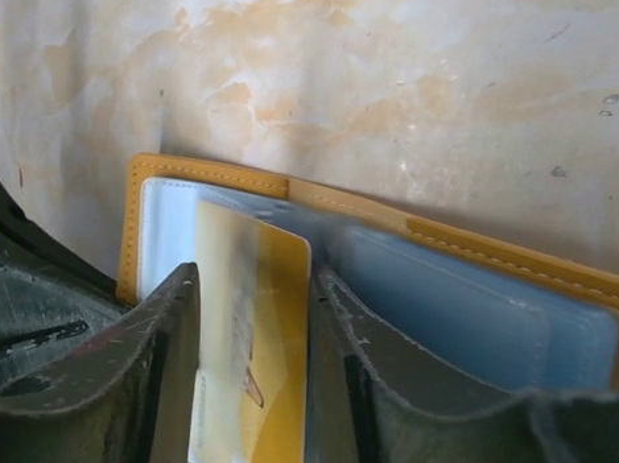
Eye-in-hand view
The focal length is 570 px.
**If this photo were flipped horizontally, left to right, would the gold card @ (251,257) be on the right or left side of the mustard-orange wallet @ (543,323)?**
Right.

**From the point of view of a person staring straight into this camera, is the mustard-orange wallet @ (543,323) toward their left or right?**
Left.

